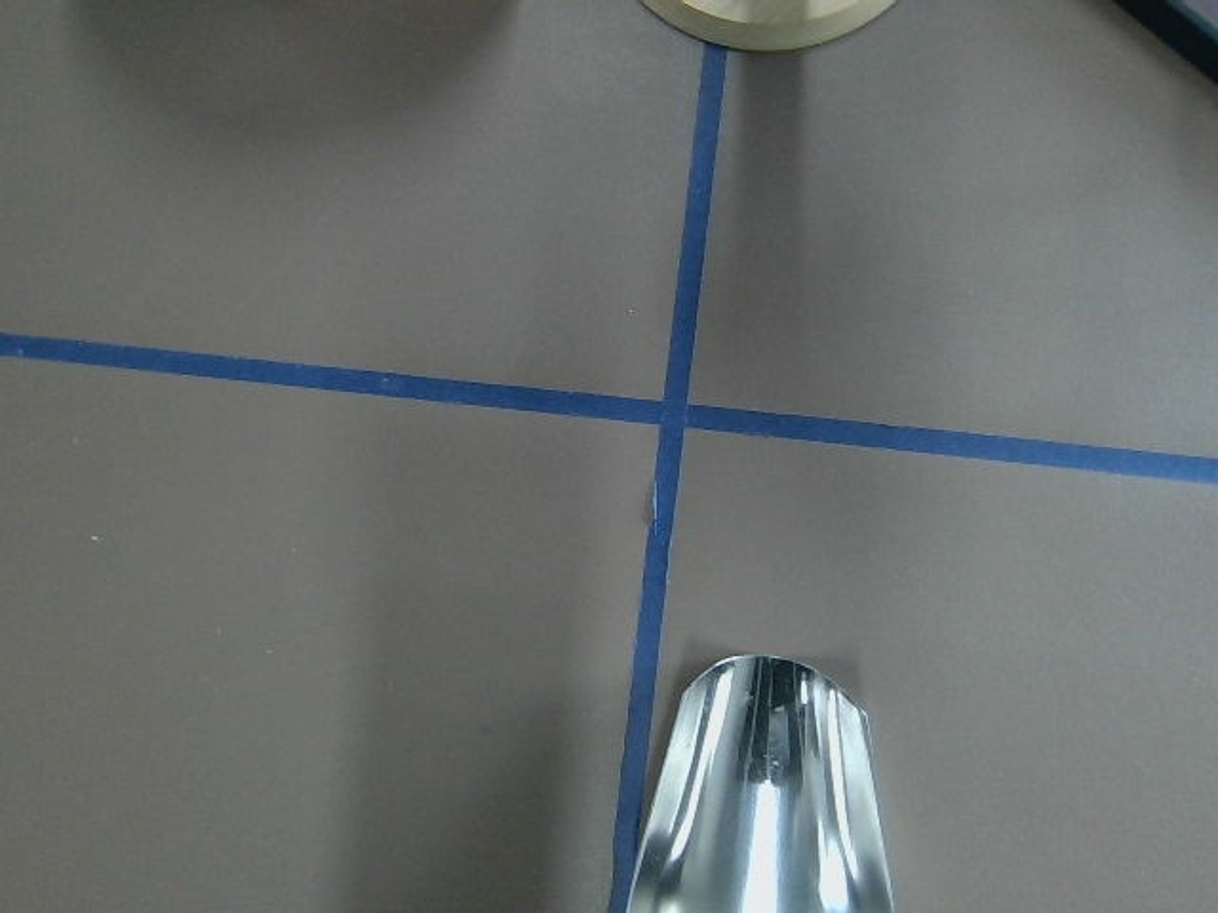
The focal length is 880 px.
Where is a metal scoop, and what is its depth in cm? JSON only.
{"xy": [764, 826], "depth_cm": 33.6}
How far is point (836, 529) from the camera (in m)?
0.360
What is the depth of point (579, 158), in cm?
37.5
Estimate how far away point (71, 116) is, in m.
0.391
